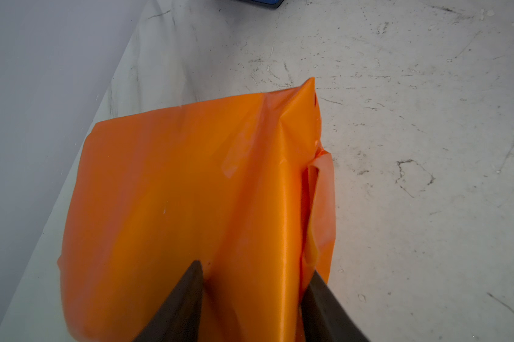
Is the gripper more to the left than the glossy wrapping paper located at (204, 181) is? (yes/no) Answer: No.
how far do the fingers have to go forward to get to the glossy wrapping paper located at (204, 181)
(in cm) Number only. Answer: 3.3
